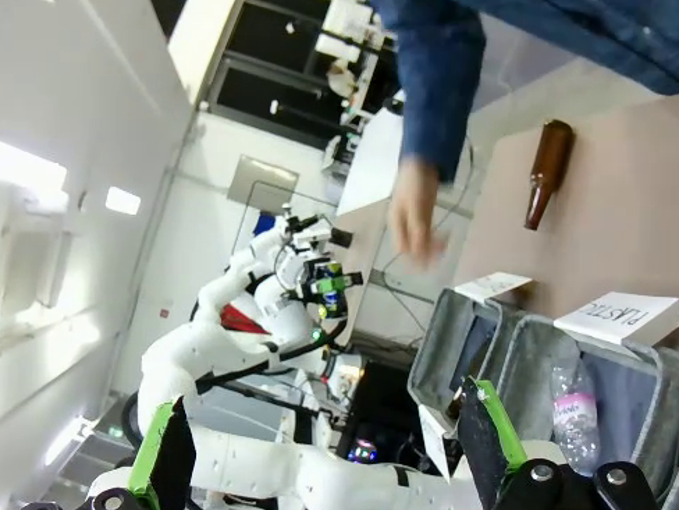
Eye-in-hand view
### Give me the range from the camera to pixel 376,80.
5.19 m.

### What's the z-distance of pixel 522,91 from the camera?
2.83 m.

### Can you estimate how far pixel 100,188 is from pixel 0,492?
2.40 m.

### I'd like to know which is nearer the camera: pixel 209,226 or pixel 20,21.
Pixel 20,21.

### need distance pixel 209,226 to pixel 376,80
2.52 m.

### Tell me how far into the scene pixel 100,188 sits, measured from the camera.
3.53 m.

### Which is closer: pixel 74,289, pixel 0,492?
Pixel 0,492.

